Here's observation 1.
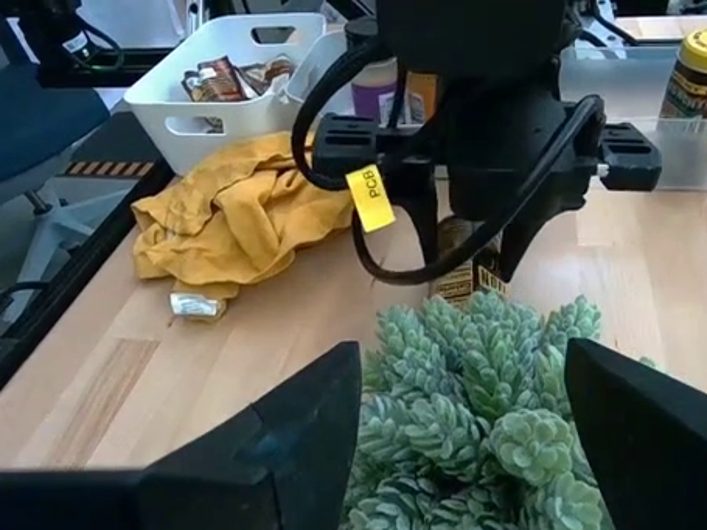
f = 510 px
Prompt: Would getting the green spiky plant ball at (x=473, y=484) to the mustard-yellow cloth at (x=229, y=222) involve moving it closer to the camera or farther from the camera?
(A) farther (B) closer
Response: (A)

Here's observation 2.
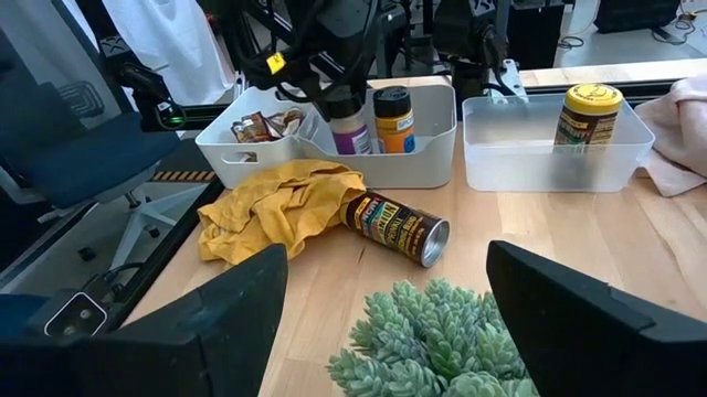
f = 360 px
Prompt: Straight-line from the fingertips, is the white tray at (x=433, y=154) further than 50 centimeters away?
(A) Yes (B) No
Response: (B)

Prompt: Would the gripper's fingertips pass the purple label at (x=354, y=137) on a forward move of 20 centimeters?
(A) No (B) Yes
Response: (A)

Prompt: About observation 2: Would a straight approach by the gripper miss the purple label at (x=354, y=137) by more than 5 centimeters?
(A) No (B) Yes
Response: (A)

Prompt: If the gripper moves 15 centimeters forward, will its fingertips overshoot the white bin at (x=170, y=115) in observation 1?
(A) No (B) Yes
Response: (A)

